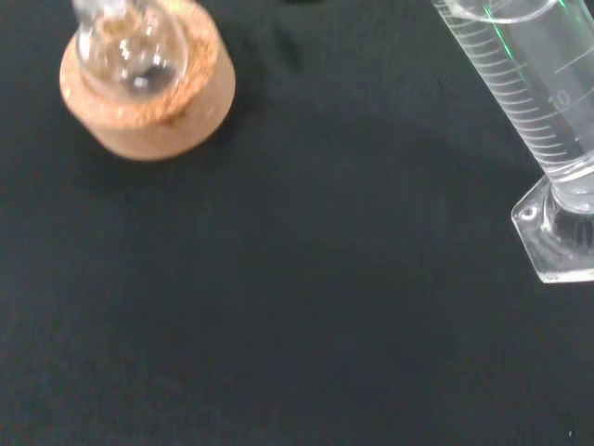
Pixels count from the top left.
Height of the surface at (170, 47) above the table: 40 mm
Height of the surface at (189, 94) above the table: 30 mm
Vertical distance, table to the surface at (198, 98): 26 mm
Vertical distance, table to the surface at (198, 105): 22 mm
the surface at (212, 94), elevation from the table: 20 mm
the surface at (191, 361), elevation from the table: 0 mm
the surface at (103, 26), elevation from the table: 55 mm
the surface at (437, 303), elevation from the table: 0 mm
